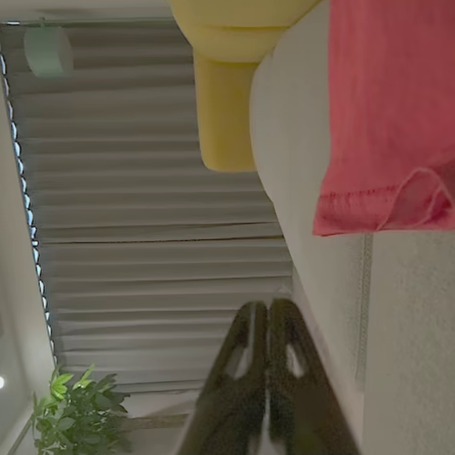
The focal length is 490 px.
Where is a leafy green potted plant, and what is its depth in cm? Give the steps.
Location: (79, 414)
Endpoints: (49, 384), (107, 453)
Span in pixels = sqrt((107 - 49)**2 + (453 - 384)**2) = 90 px
True span ~ 65.8 cm
Distance = focal length * true span / span in pixels = 490 * 65.8 / 90 = 358.2 cm
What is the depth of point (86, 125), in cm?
354.9
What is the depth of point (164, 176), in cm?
370.3
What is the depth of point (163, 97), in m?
3.506
